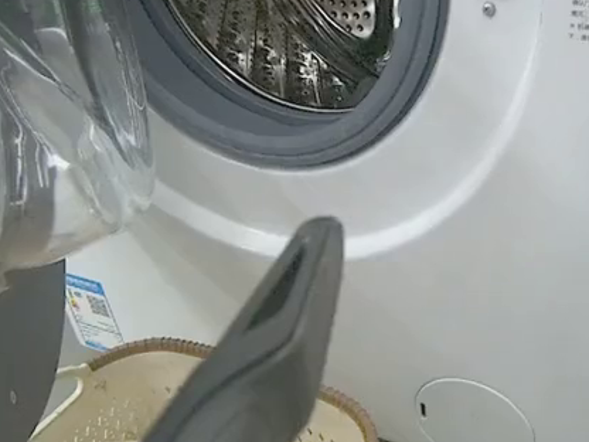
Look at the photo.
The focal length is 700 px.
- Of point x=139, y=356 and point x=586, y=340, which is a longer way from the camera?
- point x=139, y=356
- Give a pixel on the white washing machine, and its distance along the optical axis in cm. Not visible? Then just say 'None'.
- x=538, y=163, 43.4 centimeters
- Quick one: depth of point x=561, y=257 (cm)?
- 46.2 centimeters
